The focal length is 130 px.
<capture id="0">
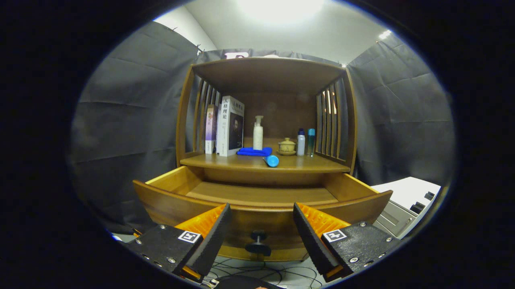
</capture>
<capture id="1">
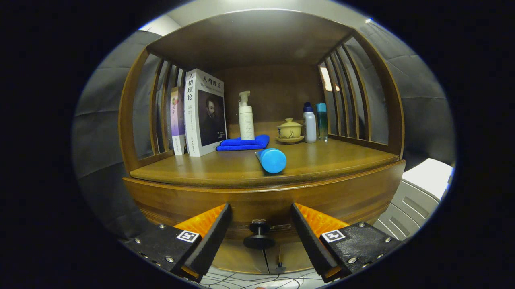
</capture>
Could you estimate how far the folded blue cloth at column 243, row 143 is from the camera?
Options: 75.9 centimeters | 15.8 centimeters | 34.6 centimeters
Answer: 34.6 centimeters
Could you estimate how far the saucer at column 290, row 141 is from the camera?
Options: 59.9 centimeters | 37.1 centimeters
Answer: 37.1 centimeters
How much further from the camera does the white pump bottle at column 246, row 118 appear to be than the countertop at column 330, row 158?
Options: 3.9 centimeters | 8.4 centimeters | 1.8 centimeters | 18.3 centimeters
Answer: 18.3 centimeters
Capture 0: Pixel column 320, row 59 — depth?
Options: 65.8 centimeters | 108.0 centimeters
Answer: 108.0 centimeters
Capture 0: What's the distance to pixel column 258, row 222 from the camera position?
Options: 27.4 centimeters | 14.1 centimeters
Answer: 14.1 centimeters
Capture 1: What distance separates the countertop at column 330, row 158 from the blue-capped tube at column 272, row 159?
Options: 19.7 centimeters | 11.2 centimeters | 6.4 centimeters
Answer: 11.2 centimeters
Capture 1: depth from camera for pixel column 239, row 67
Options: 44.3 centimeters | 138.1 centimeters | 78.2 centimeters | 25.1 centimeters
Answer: 44.3 centimeters
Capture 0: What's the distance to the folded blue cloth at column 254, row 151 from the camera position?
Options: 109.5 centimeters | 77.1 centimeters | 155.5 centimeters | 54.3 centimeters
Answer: 54.3 centimeters
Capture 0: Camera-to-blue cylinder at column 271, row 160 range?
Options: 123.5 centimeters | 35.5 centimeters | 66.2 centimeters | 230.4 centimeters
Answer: 35.5 centimeters
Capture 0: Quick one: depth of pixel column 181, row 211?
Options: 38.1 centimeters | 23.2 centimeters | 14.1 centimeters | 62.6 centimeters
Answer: 14.1 centimeters
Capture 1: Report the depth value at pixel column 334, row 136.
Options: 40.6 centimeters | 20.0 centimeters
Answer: 40.6 centimeters
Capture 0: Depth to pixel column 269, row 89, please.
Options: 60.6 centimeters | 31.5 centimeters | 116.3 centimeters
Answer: 60.6 centimeters
